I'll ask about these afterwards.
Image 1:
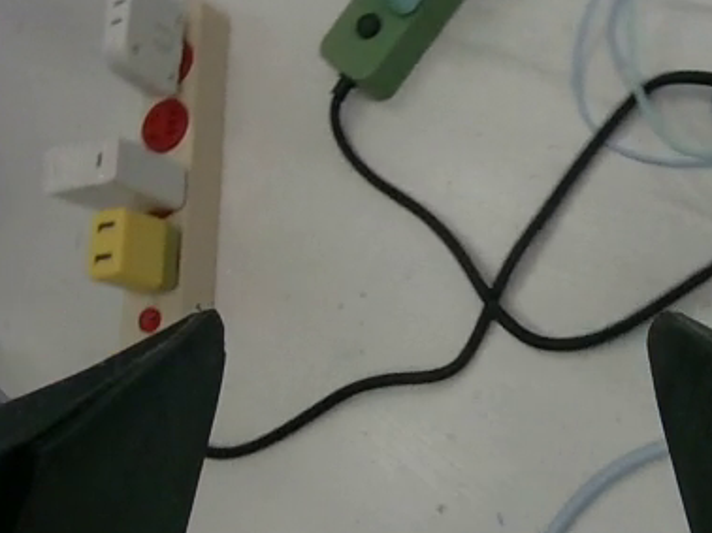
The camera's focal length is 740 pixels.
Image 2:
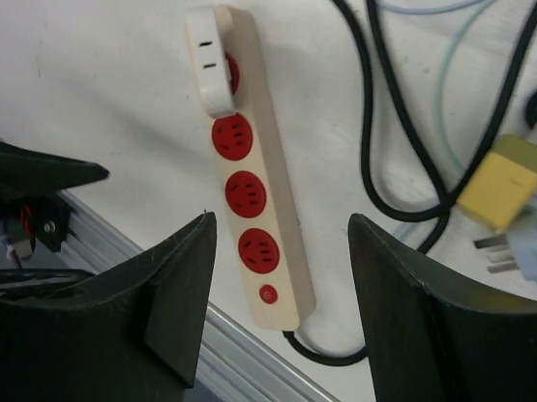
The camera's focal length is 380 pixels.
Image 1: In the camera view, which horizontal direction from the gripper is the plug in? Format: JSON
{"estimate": "left"}
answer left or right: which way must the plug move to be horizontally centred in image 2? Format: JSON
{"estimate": "left"}
